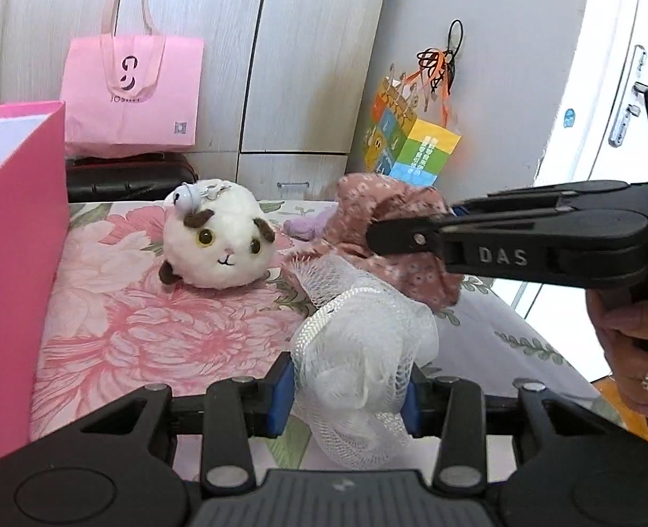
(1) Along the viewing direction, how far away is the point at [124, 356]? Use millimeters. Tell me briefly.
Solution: Along the camera's viewing axis, the point at [124, 356] is 199 millimeters out.
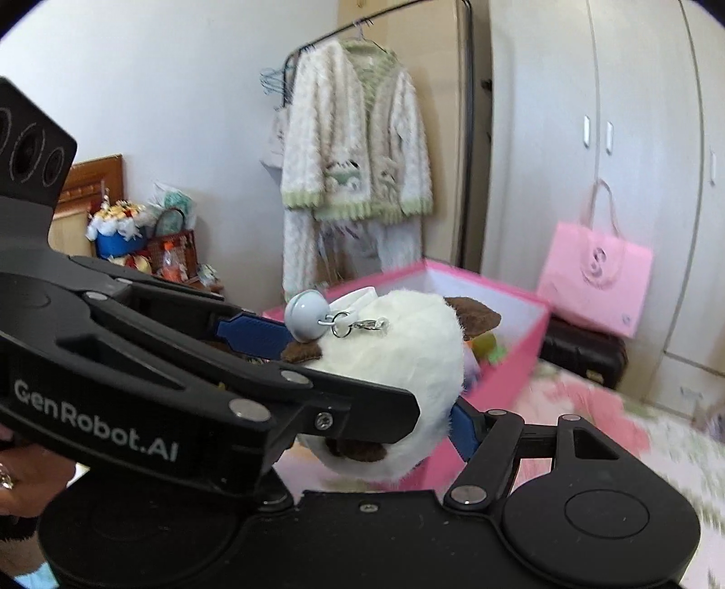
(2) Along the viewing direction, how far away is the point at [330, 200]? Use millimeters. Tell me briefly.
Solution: Along the camera's viewing axis, the point at [330, 200] is 1017 millimeters out.
